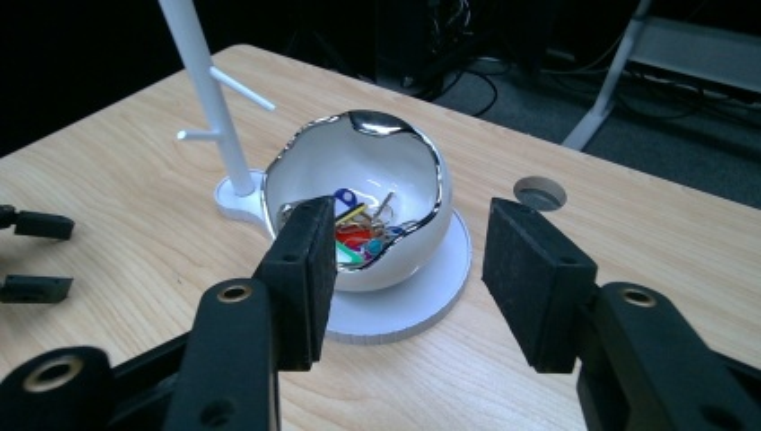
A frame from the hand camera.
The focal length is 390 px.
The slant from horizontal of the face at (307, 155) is 87°.
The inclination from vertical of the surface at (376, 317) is 89°.
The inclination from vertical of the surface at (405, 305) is 89°.
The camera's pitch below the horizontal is 47°.
